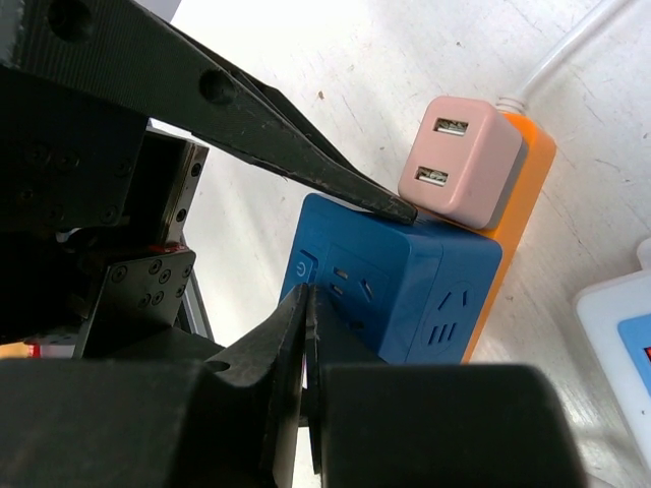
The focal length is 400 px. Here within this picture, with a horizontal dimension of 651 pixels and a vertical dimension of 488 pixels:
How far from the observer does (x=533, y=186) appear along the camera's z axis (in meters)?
0.176

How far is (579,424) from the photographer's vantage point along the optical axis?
17.2cm

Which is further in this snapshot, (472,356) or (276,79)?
(276,79)

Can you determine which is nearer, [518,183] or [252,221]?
[518,183]

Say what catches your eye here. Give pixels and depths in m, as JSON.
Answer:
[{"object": "orange strip", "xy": [524, 193], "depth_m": 0.171}, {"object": "pink adapter", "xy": [458, 163], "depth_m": 0.135}]

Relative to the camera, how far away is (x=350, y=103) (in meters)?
0.266

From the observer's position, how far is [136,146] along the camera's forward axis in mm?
117

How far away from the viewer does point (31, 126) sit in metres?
0.089

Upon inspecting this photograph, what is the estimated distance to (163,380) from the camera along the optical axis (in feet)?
0.111

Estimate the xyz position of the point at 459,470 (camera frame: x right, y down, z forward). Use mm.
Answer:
(10, 16, 29)

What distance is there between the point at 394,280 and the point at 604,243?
107 millimetres

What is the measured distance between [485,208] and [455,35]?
0.124 m

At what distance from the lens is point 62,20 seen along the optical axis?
7.3 cm

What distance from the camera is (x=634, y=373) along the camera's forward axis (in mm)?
137

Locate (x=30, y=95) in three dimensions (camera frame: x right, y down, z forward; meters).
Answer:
(-0.064, -0.034, 0.086)

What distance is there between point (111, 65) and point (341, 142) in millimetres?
199

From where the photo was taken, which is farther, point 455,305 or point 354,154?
point 354,154

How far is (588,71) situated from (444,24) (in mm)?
84
